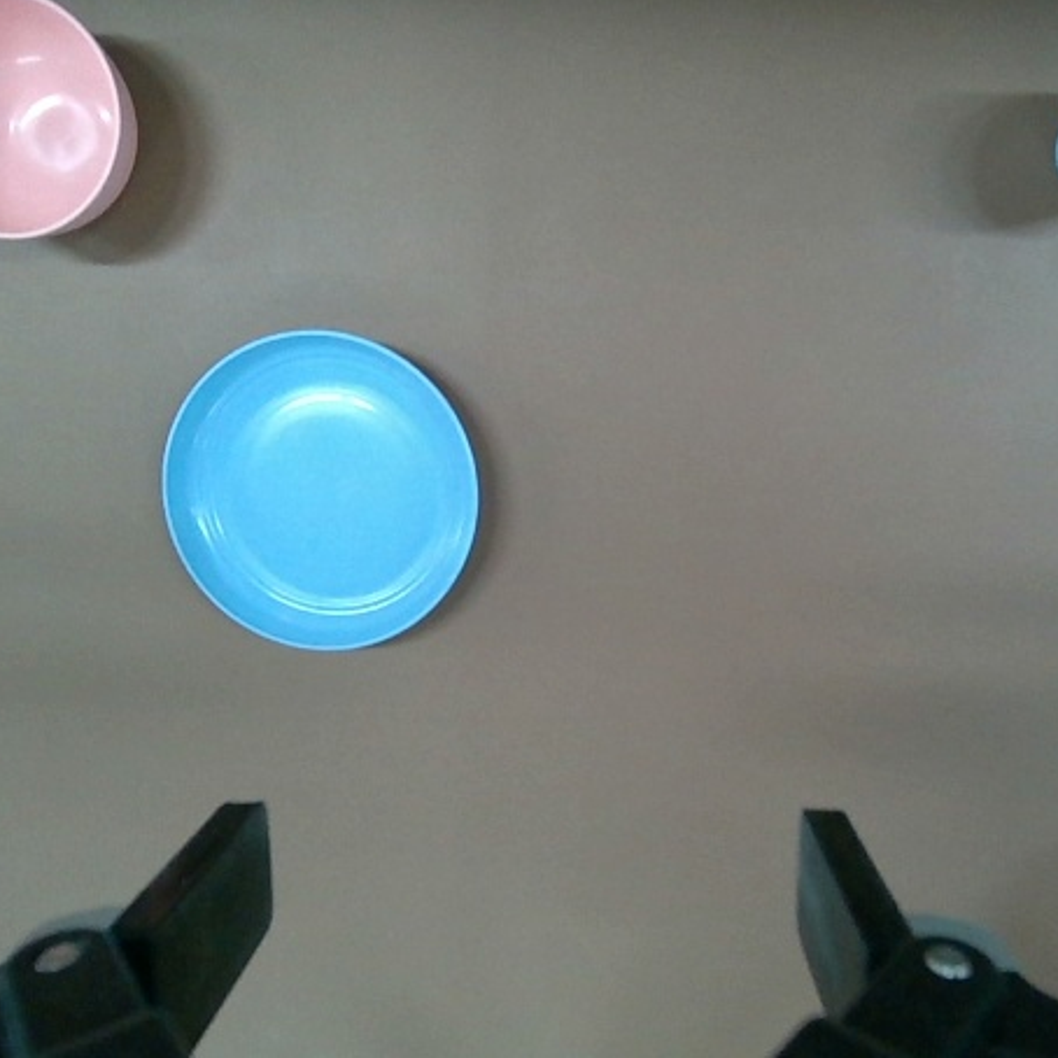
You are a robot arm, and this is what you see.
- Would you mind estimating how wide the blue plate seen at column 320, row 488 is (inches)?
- about 7.9 inches
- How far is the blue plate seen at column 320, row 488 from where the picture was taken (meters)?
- about 0.572 meters
